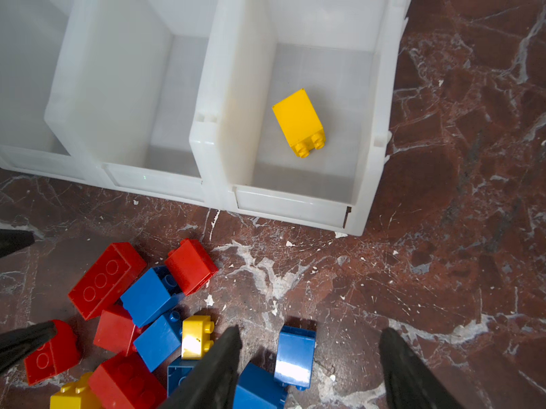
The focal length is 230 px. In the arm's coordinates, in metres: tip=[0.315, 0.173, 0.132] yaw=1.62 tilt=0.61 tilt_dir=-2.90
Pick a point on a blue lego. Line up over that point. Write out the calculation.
Blue lego: pixel (294, 353)
Where the gripper would land: (322, 281)
Offset right in the picture ~ -0.024 m
Offset up in the picture ~ -0.054 m
Picture right, in the arm's axes = (cos(yaw), sin(yaw)) = (cos(1.62), sin(1.62)) = (-0.049, 0.999)
Picture up, in the arm's axes = (-sin(yaw), cos(yaw)) = (-0.999, -0.049)
Move = offset right * picture right + offset up * picture up = -0.024 * (-0.049, 0.999) + (-0.054) * (-0.999, -0.049) = (0.055, -0.021) m
New position = tip + move = (0.315, 0.173) + (0.055, -0.021) = (0.370, 0.152) m
Length of the move = sqrt(0.055**2 + (-0.021)**2) = 0.059 m
Lined up already (within 0.02 m)? 0.059 >= 0.02, so no
